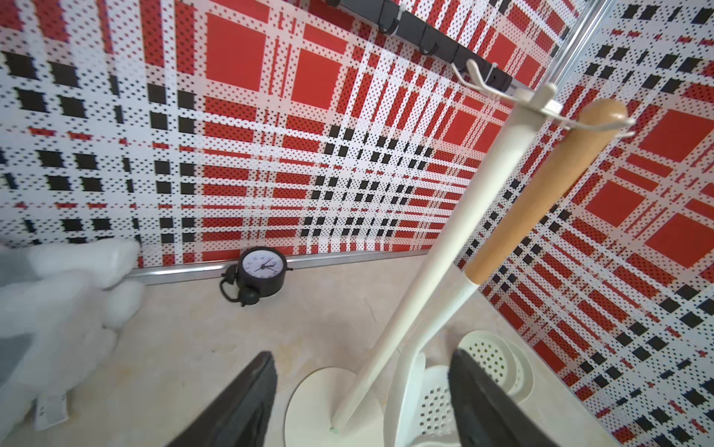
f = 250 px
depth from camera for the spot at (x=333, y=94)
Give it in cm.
About 42 cm.

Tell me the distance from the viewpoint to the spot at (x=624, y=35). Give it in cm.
About 52 cm.

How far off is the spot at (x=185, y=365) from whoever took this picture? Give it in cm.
About 34 cm.

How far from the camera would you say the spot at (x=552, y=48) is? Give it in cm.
About 57 cm.

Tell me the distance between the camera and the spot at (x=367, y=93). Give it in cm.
About 45 cm.

